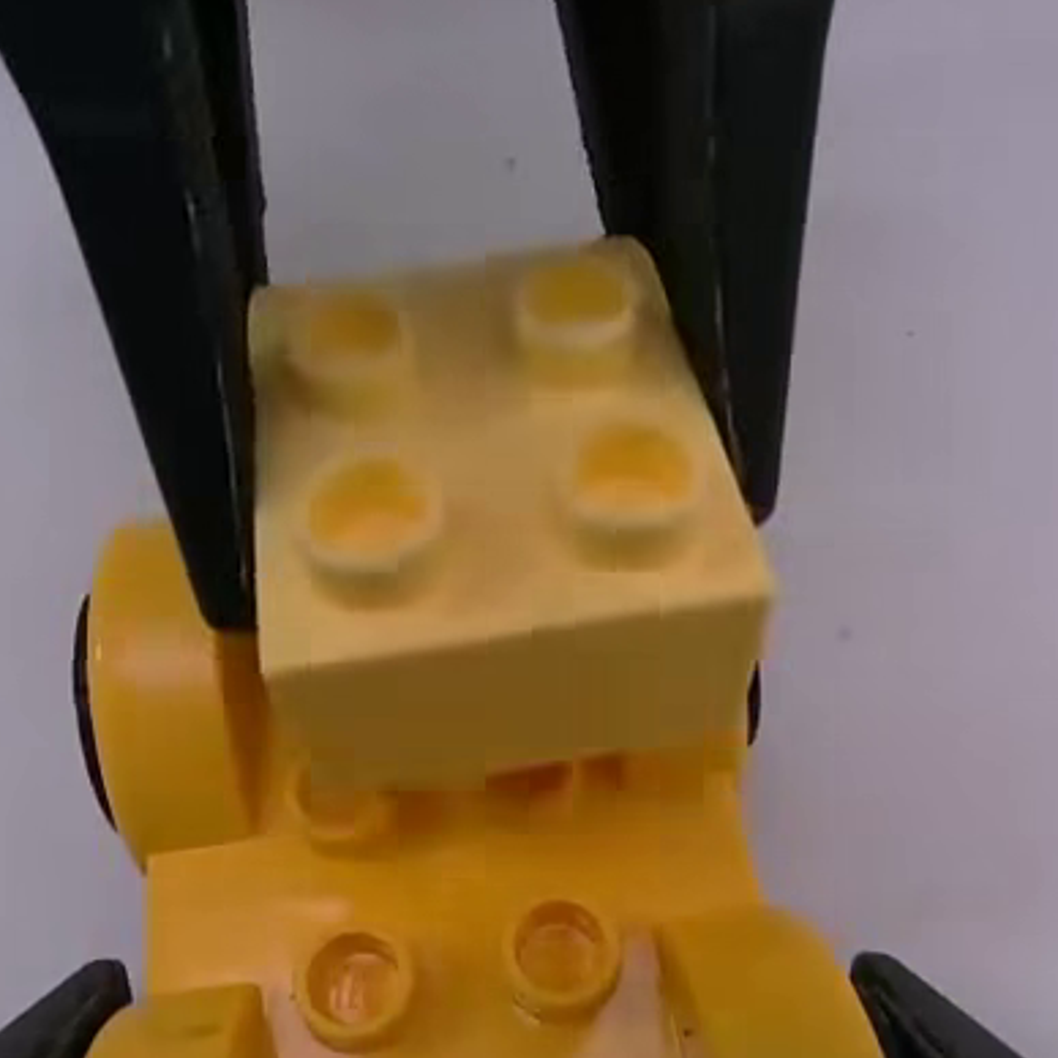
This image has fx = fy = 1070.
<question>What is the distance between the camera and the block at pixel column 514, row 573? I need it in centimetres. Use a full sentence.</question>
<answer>Seen from the camera, the block at pixel column 514, row 573 lies at a depth of 7.1cm.</answer>
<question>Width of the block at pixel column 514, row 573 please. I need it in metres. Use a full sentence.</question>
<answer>Side to side, the width of the block at pixel column 514, row 573 is about 0.033m.</answer>
